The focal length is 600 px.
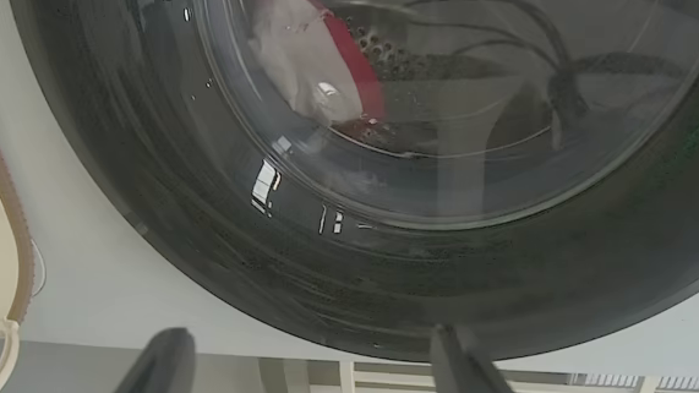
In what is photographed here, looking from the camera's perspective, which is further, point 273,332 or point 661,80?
point 273,332

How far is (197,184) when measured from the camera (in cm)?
35.8

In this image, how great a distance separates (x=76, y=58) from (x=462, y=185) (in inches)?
9.68

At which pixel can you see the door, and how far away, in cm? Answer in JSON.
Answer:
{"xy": [115, 149], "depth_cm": 34.8}

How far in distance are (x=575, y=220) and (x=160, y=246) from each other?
25.7 cm

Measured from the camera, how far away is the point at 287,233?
0.372m

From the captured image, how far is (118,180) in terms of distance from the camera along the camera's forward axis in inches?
14.07

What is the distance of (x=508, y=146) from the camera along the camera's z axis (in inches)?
15.80

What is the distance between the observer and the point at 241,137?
373 mm

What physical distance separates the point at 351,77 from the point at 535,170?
0.507 feet

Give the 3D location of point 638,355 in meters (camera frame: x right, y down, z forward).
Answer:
(0.207, 0.115, 0.434)

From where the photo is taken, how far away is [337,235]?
14.87 inches

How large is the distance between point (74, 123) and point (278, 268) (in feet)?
0.494

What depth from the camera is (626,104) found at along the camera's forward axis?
1.188 feet

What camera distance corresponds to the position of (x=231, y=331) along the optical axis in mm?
471

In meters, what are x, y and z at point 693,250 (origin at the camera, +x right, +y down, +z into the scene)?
(0.193, 0.031, 0.345)
